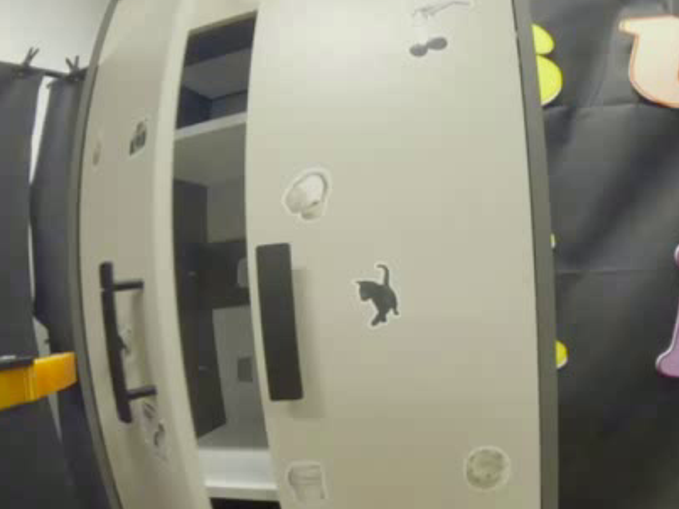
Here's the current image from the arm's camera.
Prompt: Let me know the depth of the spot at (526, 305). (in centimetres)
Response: Approximately 45.0 cm.

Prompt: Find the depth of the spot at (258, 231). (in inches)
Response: The depth is 20.1 in.

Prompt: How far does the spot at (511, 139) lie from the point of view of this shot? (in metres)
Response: Looks like 0.461 m.

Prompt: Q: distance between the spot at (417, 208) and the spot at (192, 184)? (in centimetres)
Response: roughly 47.6 cm

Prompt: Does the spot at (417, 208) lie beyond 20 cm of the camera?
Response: yes

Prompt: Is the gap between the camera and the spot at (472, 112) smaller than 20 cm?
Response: no

